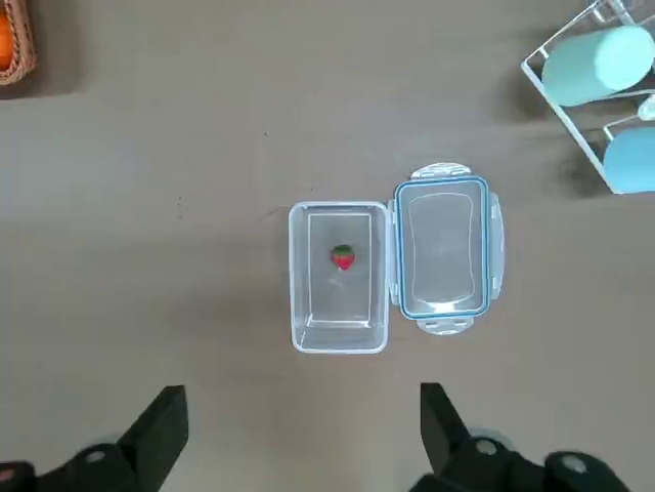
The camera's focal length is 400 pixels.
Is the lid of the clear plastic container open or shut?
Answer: The lid is open.
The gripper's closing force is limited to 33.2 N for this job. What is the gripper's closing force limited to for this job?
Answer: The gripper's closing force is limited to 33.2 N.
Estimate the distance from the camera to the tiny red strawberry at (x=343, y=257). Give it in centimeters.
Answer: ~55.4 cm
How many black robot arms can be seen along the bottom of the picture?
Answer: Two black robot arms can be seen.
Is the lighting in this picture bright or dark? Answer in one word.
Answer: Bright
